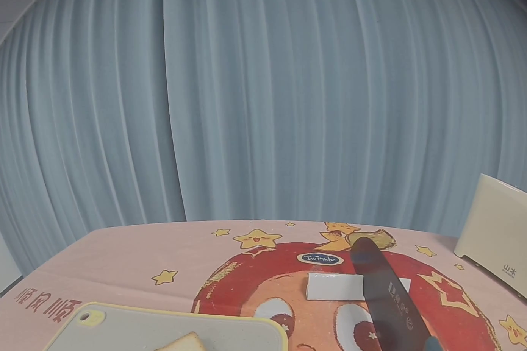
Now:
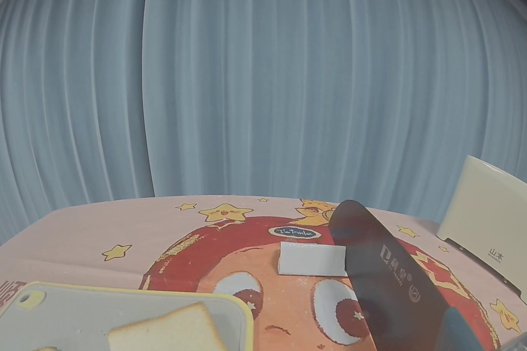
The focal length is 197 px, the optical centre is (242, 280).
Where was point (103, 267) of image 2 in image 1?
[155, 291]
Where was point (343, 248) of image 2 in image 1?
[361, 277]
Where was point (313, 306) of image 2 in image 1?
[335, 327]
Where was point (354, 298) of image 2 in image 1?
[370, 320]
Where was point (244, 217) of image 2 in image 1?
[274, 243]
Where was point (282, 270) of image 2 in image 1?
[309, 296]
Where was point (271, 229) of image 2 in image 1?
[299, 256]
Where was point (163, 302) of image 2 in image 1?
[213, 324]
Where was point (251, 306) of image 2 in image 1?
[285, 328]
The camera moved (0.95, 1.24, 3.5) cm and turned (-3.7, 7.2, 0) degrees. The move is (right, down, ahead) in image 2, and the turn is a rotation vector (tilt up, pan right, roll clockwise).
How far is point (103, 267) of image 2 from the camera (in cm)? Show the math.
Match in image 1: (155, 291)
Lens distortion: too large to triangulate
Depth by eye ≈ 17.3 cm
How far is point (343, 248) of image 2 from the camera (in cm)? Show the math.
Match in image 1: (361, 277)
Lens distortion: too large to triangulate
Depth by eye ≈ 15.3 cm
